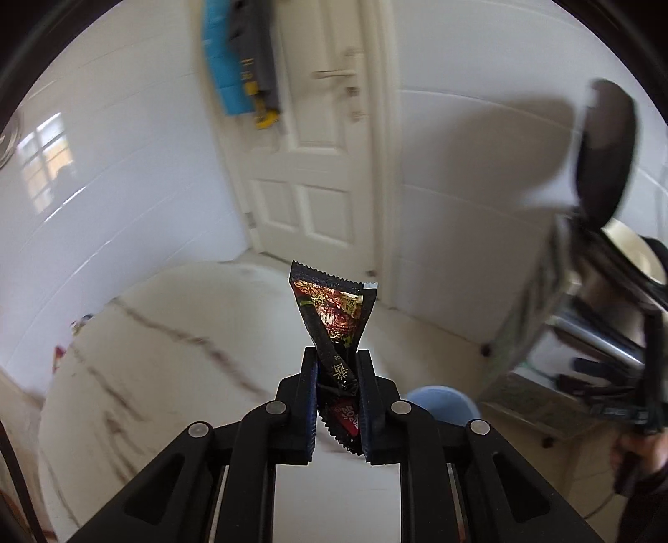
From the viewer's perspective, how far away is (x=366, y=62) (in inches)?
21.11

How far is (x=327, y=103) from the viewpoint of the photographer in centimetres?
71.4

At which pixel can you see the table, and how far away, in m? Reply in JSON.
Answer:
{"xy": [167, 355], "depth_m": 0.274}

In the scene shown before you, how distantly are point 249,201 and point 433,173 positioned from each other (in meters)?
1.03

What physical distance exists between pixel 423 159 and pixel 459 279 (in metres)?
0.43

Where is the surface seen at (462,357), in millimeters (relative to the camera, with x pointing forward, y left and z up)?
(1011, -511, -263)

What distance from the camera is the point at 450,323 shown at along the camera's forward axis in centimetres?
103.9

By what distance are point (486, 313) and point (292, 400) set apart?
0.97 metres

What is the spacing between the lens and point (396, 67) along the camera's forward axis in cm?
51.1

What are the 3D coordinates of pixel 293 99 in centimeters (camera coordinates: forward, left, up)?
(76.8, 16.1, 68.9)

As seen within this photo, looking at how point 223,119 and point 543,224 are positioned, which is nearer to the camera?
point 543,224

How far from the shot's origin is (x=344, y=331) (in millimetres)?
108

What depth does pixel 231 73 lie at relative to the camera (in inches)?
28.01

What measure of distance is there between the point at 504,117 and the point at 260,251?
150.4 centimetres

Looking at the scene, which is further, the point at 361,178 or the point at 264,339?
the point at 361,178

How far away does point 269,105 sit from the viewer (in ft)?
2.48

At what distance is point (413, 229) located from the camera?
2.848ft

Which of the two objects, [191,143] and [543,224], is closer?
[543,224]
